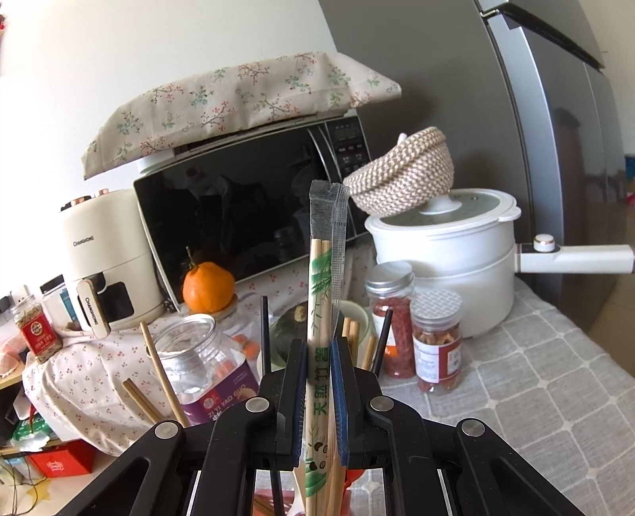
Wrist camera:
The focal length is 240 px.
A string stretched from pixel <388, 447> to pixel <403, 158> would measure 35.2 cm.
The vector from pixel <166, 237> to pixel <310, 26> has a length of 86.8 cm.
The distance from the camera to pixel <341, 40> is 73.0 cm.
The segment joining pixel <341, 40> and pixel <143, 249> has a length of 84.9 cm.
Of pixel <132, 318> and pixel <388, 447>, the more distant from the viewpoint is pixel <132, 318>.
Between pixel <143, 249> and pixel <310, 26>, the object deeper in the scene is pixel <310, 26>.
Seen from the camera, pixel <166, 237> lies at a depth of 46.7 cm.
